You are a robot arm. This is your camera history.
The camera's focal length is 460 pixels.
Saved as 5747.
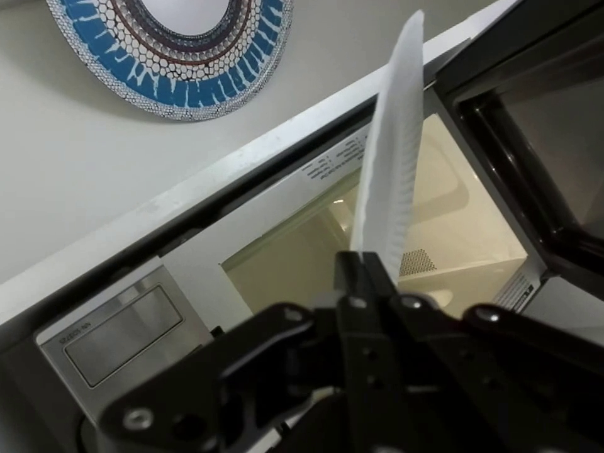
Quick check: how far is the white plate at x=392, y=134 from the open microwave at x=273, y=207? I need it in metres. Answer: around 0.226 m
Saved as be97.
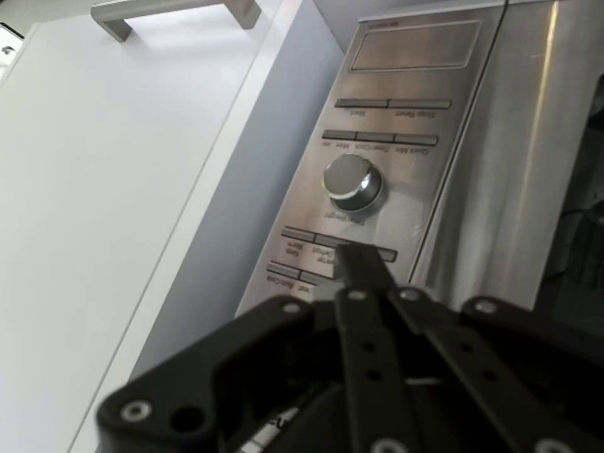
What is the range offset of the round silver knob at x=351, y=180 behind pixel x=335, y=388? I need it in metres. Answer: around 0.142 m
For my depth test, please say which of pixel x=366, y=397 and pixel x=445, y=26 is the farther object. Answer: pixel x=445, y=26
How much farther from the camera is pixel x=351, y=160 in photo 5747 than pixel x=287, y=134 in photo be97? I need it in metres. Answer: 0.122 m
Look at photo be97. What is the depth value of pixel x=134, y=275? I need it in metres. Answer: around 0.292 m
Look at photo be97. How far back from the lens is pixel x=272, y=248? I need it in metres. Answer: around 0.258 m
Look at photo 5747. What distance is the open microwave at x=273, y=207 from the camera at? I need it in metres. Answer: around 0.396 m
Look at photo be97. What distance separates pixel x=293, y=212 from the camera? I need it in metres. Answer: around 0.259 m
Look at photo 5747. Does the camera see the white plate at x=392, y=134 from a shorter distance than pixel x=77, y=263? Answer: yes
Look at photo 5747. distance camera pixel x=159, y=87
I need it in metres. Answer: around 0.685 m
